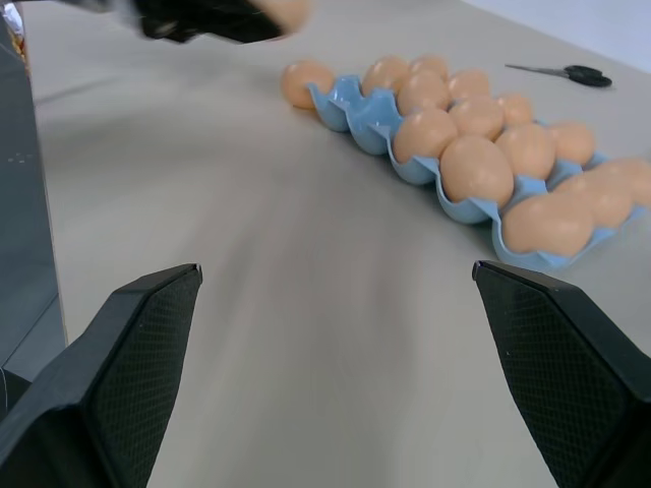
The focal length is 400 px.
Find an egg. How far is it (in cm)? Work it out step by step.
Location: (475, 172)
Edges: (441, 166), (511, 174)
Size in pixels = sqrt((511 - 441)**2 + (174 - 166)**2) = 70 px
Actual size ~ 4.4 cm
Depth = focal length * actual size / size in pixels = 400 * 4.4 / 70 = 25.1 cm
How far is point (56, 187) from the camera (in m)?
0.263
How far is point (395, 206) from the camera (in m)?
0.278
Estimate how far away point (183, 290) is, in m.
0.092
